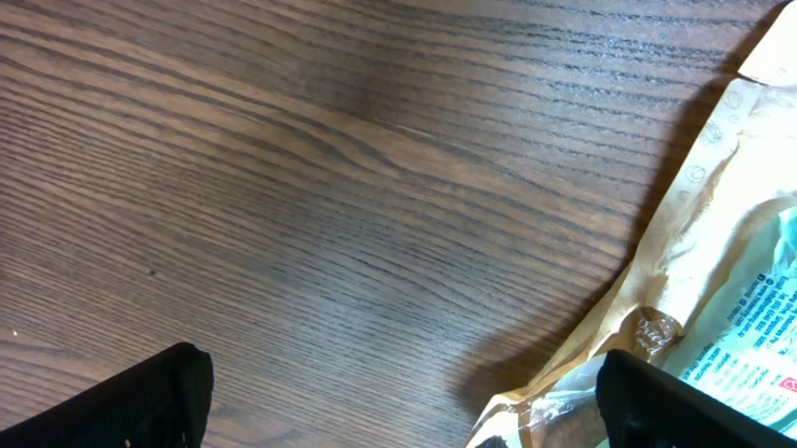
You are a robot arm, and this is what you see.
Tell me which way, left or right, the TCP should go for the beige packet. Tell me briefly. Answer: Right, that's it.
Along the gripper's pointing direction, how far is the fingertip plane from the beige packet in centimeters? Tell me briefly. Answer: About 4.9 cm, forward only.
